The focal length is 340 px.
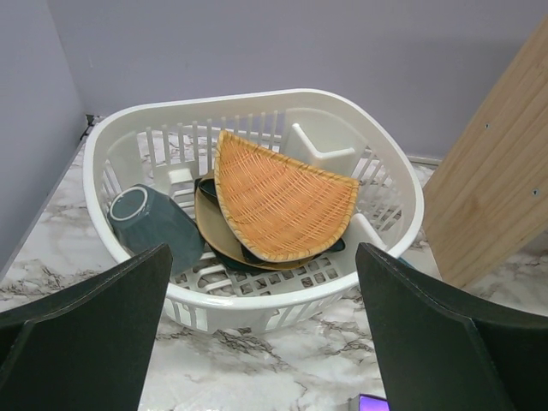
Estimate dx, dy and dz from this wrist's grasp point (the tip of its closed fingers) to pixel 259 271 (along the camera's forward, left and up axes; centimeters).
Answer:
(30.6, 1.7, -6.6)

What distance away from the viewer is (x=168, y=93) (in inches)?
25.92

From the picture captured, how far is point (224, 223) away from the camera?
48.1 cm

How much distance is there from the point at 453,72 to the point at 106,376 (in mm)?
710

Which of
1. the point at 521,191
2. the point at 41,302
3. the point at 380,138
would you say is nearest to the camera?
the point at 41,302

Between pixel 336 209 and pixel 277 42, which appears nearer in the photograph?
pixel 336 209

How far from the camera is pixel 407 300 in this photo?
0.09 m

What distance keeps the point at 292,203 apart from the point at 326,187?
0.206 ft

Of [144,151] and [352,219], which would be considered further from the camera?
[144,151]

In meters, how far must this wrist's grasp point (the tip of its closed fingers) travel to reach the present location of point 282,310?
0.29

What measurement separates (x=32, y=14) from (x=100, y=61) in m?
0.12

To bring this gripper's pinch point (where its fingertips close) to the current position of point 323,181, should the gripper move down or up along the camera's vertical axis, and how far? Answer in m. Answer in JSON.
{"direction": "up", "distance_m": 0.062}

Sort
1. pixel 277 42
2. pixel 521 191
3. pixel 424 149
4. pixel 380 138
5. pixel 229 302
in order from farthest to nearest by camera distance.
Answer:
pixel 424 149, pixel 277 42, pixel 380 138, pixel 521 191, pixel 229 302

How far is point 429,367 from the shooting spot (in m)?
0.08

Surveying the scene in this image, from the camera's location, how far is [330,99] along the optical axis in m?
0.55

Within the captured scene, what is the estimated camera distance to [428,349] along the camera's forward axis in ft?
0.27

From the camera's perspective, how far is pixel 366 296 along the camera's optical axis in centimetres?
13.4

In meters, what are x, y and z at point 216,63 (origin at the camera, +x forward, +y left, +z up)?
(0.612, 0.110, 0.267)

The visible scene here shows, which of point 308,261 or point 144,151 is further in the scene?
point 144,151

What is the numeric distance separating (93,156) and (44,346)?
0.36 meters

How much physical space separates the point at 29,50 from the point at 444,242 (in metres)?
0.71

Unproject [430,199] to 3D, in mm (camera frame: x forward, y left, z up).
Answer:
(594, -274, 19)

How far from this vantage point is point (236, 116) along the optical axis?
0.51 m

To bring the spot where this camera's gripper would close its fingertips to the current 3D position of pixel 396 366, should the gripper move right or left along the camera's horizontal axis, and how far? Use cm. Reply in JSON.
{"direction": "right", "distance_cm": 4.4}

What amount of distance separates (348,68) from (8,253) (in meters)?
0.62

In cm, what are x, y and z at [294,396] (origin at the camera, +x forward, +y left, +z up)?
(40.1, -2.2, -22.5)

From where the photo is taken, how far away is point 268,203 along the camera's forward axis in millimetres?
495
